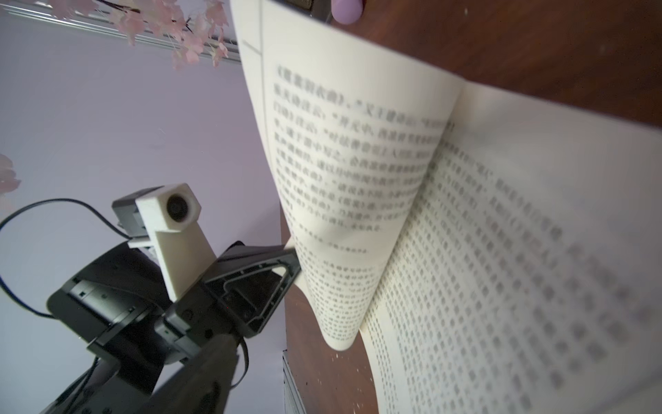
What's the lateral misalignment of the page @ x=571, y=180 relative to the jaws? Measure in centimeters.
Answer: 7.6 right
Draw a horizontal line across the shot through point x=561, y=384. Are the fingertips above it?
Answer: yes
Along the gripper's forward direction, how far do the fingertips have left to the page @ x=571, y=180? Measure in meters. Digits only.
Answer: 0.009
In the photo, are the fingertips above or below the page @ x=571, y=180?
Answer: below
